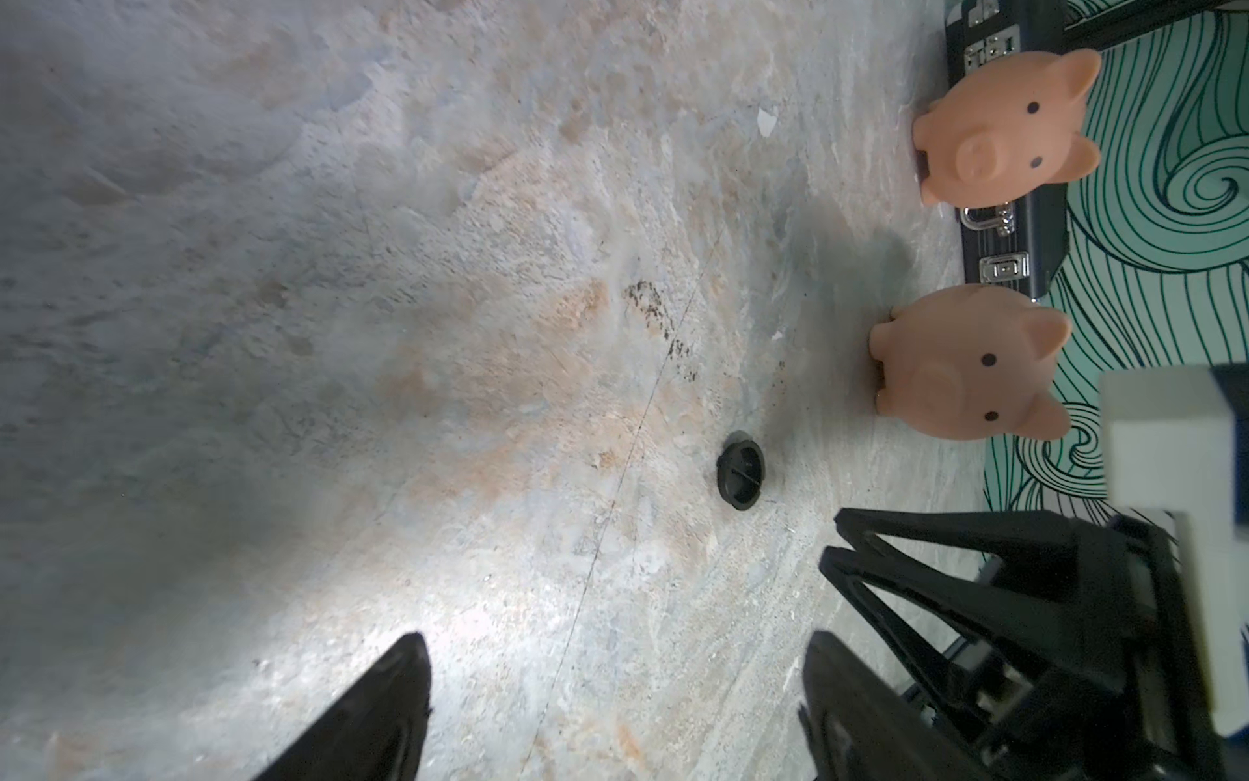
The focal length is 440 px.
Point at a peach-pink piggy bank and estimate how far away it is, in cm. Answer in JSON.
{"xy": [965, 348], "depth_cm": 29.0}
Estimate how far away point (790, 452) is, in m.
0.276
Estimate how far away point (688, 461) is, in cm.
21.6
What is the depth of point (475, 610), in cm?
15.1
